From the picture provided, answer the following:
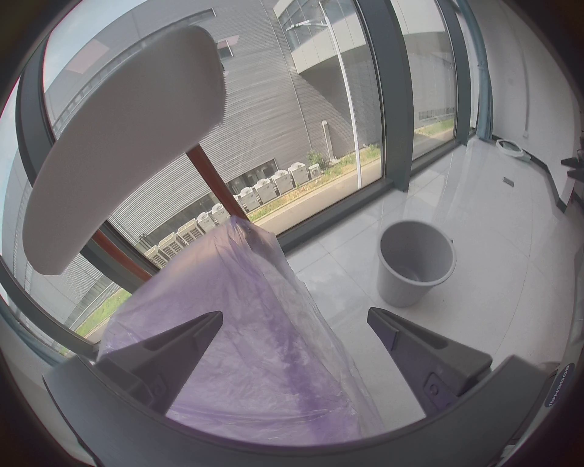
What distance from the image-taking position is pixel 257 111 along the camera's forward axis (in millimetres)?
461

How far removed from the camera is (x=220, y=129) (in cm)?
45.5

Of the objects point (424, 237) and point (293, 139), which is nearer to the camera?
point (424, 237)

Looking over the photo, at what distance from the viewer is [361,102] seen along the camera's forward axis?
57.9 centimetres

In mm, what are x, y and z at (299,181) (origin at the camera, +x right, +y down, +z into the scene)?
(37, -239, 699)

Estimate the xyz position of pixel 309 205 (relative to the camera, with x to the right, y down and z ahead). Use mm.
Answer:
(91, -144, 790)

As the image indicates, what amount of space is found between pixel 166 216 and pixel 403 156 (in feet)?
3.82

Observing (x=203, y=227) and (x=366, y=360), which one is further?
(x=203, y=227)

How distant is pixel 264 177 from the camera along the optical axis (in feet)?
2.03

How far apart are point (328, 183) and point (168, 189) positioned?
0.71 meters

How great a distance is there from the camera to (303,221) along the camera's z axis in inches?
32.37

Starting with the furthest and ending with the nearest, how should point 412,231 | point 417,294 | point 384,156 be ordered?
point 384,156 > point 412,231 > point 417,294

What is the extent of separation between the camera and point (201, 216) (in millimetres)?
584

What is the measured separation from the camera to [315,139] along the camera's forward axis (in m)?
0.61

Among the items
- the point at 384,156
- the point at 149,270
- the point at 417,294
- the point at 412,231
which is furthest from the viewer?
the point at 384,156

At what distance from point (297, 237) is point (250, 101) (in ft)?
1.97

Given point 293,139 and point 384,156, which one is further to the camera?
point 384,156

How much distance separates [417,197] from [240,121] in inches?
38.74

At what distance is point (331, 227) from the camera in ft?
2.63

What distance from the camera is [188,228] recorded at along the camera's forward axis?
58.1 centimetres

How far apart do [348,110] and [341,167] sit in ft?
0.92

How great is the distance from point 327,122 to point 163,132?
669 millimetres

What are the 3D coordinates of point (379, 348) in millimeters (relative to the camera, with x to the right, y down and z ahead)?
(276, 362, 389)
